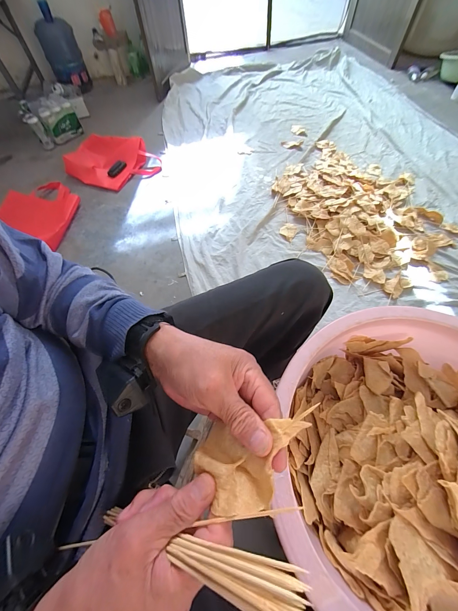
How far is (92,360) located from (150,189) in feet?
3.70

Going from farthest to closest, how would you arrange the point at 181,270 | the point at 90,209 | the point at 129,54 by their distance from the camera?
the point at 129,54
the point at 90,209
the point at 181,270

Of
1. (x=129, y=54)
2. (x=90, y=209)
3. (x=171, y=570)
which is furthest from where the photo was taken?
(x=129, y=54)

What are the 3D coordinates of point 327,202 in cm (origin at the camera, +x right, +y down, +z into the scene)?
(41.1, -42.9, 103.8)

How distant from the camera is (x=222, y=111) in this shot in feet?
4.85

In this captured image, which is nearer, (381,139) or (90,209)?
(90,209)

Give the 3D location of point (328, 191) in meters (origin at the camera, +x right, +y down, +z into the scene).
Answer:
(0.429, -0.492, 1.075)

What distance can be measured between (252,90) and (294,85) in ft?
0.97

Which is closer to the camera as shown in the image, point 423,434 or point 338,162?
point 423,434

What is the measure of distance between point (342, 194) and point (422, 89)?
4.039ft

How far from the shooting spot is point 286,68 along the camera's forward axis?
5.572 ft

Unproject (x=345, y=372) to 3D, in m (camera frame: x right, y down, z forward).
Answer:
(0.201, 0.115, 0.430)

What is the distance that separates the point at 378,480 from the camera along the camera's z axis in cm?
31.7

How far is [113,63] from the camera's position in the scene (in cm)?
147.6

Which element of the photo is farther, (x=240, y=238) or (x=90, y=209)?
(x=90, y=209)

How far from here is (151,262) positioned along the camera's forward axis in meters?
1.01

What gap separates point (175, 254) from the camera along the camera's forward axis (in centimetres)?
100.6

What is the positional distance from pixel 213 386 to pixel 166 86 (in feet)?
6.53

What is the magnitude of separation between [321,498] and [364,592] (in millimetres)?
85

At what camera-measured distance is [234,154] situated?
1.32 meters

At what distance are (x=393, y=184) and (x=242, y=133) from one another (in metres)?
0.82

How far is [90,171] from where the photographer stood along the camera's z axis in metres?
1.17

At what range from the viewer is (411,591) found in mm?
251
